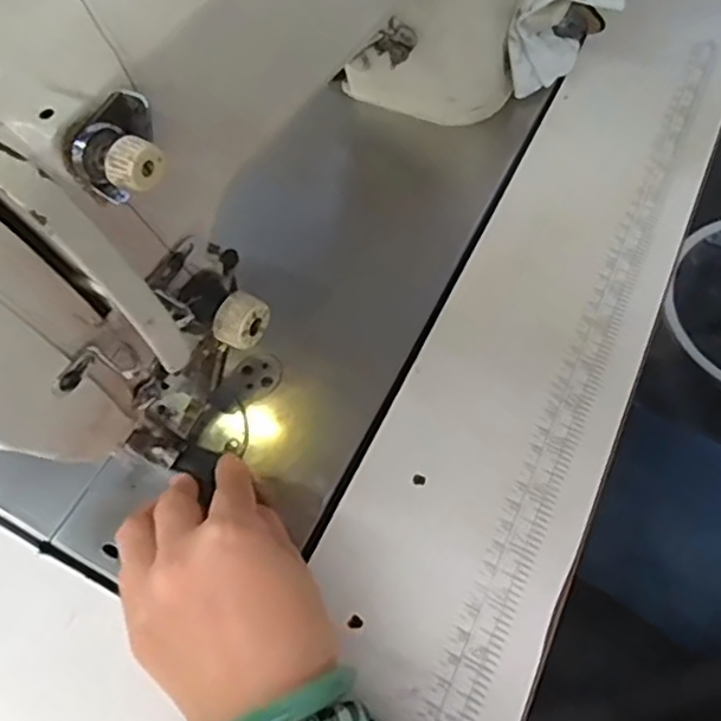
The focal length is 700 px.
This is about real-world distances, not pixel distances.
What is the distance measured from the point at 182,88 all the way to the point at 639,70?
35.6cm

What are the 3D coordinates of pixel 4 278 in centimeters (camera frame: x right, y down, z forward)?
(-9.7, -2.5, 20.7)

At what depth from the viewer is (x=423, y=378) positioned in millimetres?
386

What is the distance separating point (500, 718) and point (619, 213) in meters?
0.271

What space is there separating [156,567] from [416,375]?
154 millimetres

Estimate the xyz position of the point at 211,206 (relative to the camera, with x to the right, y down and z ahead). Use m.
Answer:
(-0.054, -0.059, 0.262)

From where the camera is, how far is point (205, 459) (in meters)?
0.380

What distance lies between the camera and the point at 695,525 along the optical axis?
19.25 inches

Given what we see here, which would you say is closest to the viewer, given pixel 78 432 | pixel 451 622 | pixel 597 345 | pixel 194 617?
pixel 78 432

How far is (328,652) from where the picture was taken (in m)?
0.305

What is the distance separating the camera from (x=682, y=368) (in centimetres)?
96.4

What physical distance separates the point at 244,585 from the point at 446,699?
0.105 meters

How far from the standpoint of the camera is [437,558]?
1.145 feet

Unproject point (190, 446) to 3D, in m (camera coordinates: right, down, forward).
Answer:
(-0.084, 0.040, 0.387)

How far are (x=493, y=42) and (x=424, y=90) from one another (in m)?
0.055

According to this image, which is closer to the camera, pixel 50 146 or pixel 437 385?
pixel 50 146

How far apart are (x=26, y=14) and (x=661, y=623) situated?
54.9cm

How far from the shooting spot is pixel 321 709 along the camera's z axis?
11.22 inches

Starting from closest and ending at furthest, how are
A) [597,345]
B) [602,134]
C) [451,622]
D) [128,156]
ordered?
[128,156] < [451,622] < [597,345] < [602,134]

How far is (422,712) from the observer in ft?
1.068

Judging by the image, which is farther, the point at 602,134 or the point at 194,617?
the point at 602,134

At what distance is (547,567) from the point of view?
33.7 cm

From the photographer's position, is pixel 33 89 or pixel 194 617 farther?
pixel 194 617
